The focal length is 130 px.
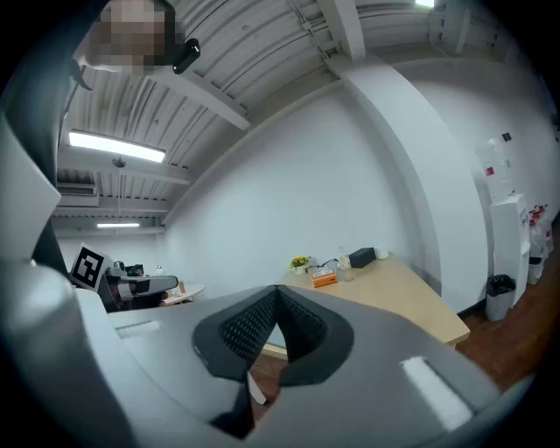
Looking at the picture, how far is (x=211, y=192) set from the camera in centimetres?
204.2

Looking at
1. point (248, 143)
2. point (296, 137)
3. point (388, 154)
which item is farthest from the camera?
point (248, 143)

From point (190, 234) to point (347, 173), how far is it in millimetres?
2865

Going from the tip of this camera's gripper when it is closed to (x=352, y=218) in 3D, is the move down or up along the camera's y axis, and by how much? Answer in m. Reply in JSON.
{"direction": "up", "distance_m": 0.082}

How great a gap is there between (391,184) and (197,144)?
2.684 metres

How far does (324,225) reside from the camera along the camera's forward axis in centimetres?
123.9

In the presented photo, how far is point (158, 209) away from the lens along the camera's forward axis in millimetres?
2655

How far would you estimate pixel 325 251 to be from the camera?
123.2cm

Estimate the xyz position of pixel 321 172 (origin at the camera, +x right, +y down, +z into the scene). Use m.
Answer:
(0.412, -0.487, 1.246)

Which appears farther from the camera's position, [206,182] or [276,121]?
[206,182]

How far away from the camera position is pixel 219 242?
6.348ft

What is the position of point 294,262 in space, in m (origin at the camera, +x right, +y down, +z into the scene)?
(0.132, 0.383, 1.209)

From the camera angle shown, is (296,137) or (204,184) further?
(204,184)

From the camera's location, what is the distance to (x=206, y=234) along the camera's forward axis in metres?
2.096

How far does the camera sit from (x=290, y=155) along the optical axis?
1.395 m

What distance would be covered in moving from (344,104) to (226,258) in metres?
2.519

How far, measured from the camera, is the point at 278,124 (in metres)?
1.457

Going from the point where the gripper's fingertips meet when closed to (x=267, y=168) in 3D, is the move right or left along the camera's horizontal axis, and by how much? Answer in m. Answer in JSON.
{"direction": "left", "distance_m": 0.151}

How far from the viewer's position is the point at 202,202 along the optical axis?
2162mm

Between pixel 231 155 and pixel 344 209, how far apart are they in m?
1.744

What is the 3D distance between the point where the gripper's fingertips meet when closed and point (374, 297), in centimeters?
62.3

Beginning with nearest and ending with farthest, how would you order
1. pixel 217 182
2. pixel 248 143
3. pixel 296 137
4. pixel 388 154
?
1. pixel 388 154
2. pixel 296 137
3. pixel 248 143
4. pixel 217 182

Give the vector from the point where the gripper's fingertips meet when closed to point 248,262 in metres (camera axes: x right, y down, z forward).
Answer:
(-0.417, 0.491, 1.556)

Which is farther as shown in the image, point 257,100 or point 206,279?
point 206,279

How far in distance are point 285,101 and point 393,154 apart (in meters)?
1.356

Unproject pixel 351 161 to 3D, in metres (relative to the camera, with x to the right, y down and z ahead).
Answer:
(0.677, -0.574, 1.111)

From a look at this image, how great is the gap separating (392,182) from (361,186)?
0.289 metres
